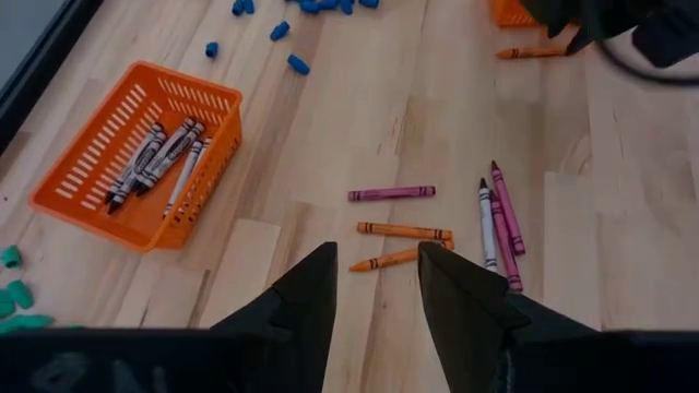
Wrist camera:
If the camera had to face away from the magenta crayon seen at (498, 180), which way would it rotate, left or right?
[A] left
[B] right
A
Reading the image from its left edge, does the orange crayon seen at (387, 229) come later than the magenta crayon seen at (498, 180)?
[A] yes
[B] no
B
